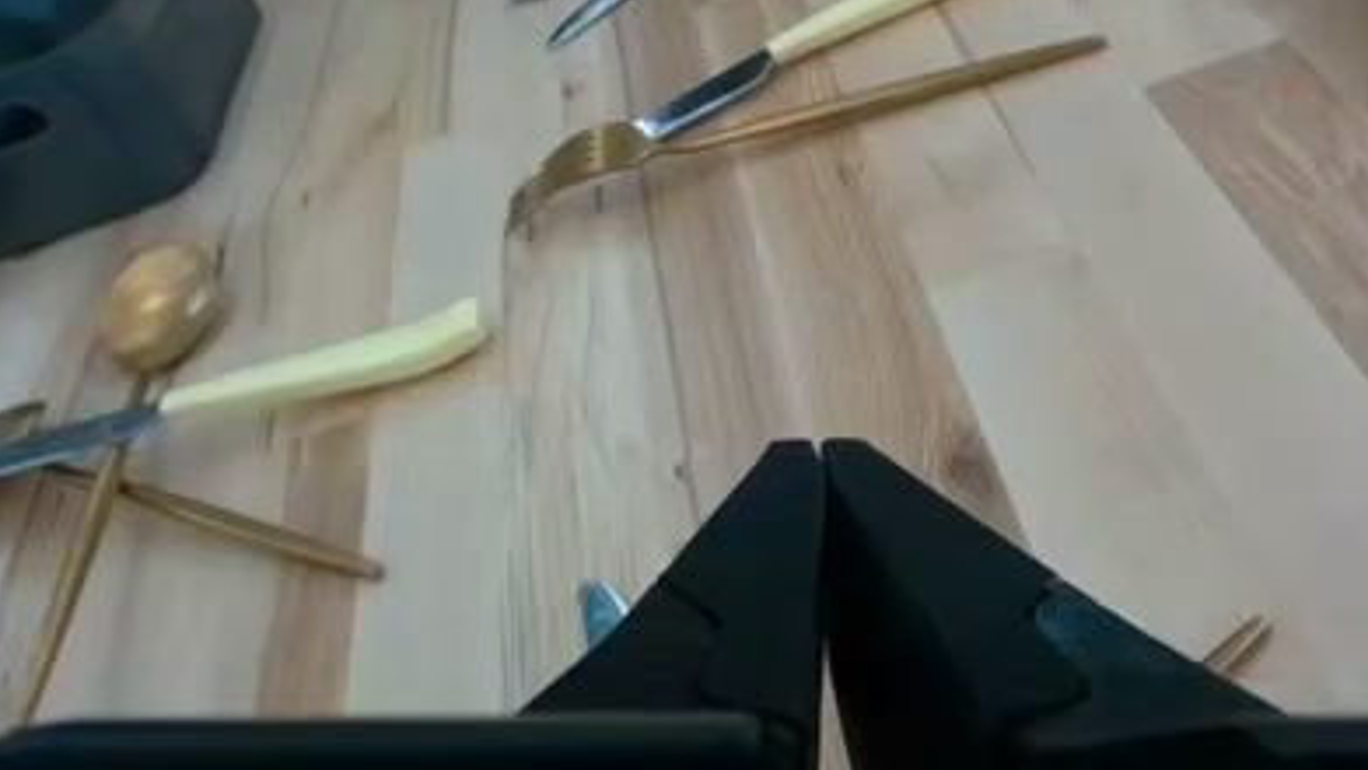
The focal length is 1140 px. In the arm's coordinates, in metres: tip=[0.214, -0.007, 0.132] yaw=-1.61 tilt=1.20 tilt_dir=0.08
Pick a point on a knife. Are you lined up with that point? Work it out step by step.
Knife: pixel (393, 355)
Going straight down, the gripper lands: below the picture
Offset right in the picture ≈ -0.158 m
Offset up in the picture ≈ 0.187 m
Picture right, in the arm's axes = (cos(yaw), sin(yaw)) = (cos(-1.61), sin(-1.61)) = (-0.039, -0.999)
Picture up, in the arm's axes = (-sin(yaw), cos(yaw)) = (0.999, -0.039)
Move = offset right * picture right + offset up * picture up = -0.158 * (-0.039, -0.999) + 0.187 * (0.999, -0.039) = (0.193, 0.151) m
Target = tip + move = (0.214, -0.007) + (0.193, 0.151) = (0.407, 0.144) m
Distance to move = sqrt(0.193^2 + 0.151^2) = 0.245 m
Lined up (within 0.02 m)? 0.245 >= 0.02, so no
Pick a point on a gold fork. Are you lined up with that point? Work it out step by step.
Gold fork: pixel (610, 148)
Going straight down, the gripper lands: below the picture
Offset right in the picture ≈ -0.086 m
Offset up in the picture ≈ 0.261 m
Picture right, in the arm's axes = (cos(yaw), sin(yaw)) = (cos(-1.61), sin(-1.61)) = (-0.039, -0.999)
Picture up, in the arm's axes = (-sin(yaw), cos(yaw)) = (0.999, -0.039)
Move = offset right * picture right + offset up * picture up = -0.086 * (-0.039, -0.999) + 0.261 * (0.999, -0.039) = (0.264, 0.076) m
Target = tip + move = (0.214, -0.007) + (0.264, 0.076) = (0.478, 0.069) m
Distance to move = sqrt(0.264^2 + 0.076^2) = 0.275 m
Lined up (within 0.02 m)? 0.275 >= 0.02, so no
